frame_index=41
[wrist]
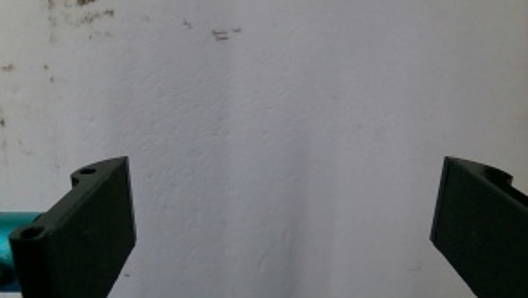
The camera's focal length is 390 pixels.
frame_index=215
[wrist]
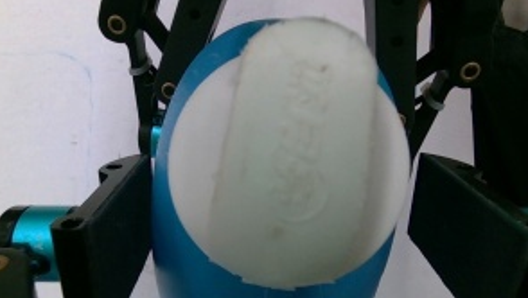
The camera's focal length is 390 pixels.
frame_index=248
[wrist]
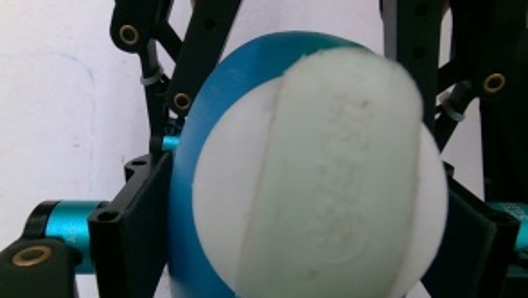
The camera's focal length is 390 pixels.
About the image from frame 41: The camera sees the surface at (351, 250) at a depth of 8 inches.
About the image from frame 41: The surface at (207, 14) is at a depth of 9 inches.
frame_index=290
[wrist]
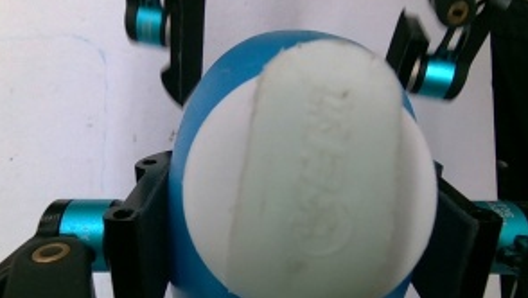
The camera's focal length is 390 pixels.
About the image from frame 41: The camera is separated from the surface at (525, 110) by 8 inches.
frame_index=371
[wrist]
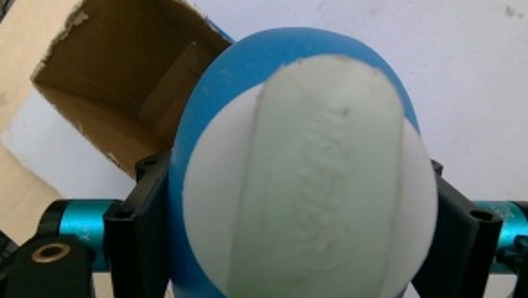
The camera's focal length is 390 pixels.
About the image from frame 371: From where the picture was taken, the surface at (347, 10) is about 15 inches away.
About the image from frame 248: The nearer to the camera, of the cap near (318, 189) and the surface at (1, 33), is the cap near (318, 189).
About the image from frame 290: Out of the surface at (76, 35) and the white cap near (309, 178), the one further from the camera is the surface at (76, 35).
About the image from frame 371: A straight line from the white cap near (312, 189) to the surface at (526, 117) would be 15 inches long.
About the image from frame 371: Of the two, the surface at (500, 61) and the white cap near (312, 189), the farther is the surface at (500, 61).
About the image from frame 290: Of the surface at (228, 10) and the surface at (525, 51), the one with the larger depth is the surface at (525, 51).
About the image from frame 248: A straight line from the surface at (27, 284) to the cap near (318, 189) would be 2 inches long.
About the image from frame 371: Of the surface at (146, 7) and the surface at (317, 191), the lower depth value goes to the surface at (317, 191).
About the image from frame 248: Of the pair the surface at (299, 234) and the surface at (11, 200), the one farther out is the surface at (11, 200).
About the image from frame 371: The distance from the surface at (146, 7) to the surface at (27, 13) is 9 inches.
